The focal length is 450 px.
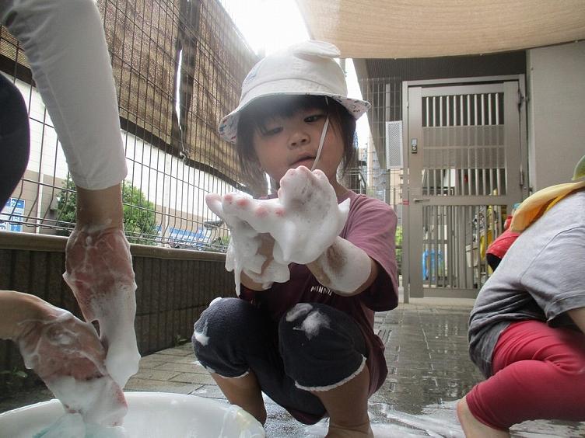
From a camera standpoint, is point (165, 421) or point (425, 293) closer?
point (165, 421)

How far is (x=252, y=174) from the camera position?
1.34m

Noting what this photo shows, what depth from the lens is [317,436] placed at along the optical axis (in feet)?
3.70

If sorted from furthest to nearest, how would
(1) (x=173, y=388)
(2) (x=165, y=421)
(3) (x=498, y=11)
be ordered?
1. (3) (x=498, y=11)
2. (1) (x=173, y=388)
3. (2) (x=165, y=421)

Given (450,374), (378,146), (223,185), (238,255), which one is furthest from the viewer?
(378,146)

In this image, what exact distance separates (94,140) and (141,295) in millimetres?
1435

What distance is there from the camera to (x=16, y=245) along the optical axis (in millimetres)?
1466

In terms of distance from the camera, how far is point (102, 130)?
0.78 meters

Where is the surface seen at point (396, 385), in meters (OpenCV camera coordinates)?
(0.39, 0.63, 1.69)

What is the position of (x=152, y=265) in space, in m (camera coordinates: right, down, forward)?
(-0.68, 0.23, 2.19)

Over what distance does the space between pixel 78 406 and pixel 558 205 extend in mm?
1099

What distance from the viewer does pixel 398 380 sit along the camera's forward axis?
5.78 ft

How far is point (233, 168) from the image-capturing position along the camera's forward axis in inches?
102

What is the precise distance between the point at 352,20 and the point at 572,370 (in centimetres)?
359

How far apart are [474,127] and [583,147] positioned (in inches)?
42.7

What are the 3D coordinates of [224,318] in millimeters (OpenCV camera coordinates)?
(-163, 239, 1081)

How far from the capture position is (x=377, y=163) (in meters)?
5.87

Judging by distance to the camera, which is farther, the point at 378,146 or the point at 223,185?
the point at 378,146

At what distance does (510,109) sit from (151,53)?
4132 mm

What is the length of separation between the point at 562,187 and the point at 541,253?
21 cm

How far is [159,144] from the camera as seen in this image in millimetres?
2176

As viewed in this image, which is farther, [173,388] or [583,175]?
[173,388]

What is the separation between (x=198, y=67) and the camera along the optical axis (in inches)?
99.9
